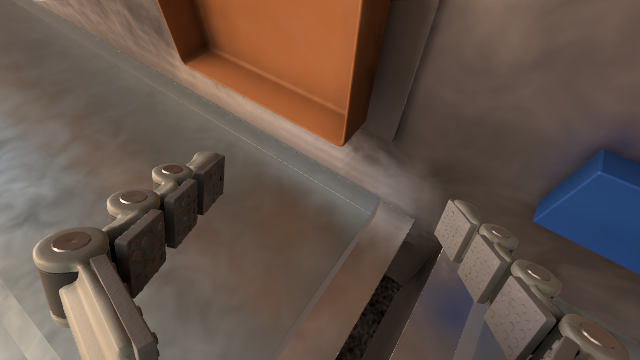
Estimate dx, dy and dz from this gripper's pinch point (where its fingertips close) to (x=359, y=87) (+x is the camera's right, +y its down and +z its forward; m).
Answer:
(0.027, -0.090, 0.101)

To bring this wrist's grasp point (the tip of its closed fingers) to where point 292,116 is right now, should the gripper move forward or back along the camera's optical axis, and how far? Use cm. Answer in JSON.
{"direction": "forward", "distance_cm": 17.3}

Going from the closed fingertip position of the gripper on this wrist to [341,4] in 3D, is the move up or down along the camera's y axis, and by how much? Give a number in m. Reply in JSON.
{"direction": "up", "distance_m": 0.159}

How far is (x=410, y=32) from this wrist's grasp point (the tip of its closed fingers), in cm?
18.2

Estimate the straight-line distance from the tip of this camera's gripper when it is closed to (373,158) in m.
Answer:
0.260

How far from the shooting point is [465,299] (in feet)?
1.198

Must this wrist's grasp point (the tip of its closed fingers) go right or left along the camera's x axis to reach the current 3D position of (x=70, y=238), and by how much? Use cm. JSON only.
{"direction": "left", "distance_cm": 7.2}

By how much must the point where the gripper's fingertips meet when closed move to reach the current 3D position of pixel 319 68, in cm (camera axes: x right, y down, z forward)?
(-0.8, -12.9, 15.7)

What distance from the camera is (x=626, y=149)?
217 millimetres

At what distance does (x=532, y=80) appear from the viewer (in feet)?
0.733

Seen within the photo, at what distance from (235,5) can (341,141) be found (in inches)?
7.71

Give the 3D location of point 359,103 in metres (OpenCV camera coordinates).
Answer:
(0.038, -0.073, 0.270)

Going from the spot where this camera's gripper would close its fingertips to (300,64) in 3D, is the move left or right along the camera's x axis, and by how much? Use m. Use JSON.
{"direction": "left", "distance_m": 0.030}

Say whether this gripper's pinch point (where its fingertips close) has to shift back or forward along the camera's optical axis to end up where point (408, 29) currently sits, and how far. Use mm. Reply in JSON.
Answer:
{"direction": "forward", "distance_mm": 96}

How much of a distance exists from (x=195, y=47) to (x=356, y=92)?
26.3cm

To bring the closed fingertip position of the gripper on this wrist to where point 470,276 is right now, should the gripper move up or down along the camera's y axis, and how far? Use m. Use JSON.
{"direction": "down", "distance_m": 0.032}

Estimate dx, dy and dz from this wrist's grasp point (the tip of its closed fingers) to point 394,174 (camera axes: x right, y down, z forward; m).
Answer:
(0.096, -0.016, 0.244)

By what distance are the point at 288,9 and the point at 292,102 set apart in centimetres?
9.6

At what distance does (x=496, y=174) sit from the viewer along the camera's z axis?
0.298 meters

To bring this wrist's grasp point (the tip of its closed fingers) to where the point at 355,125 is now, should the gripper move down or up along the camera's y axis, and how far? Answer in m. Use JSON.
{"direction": "up", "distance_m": 0.064}
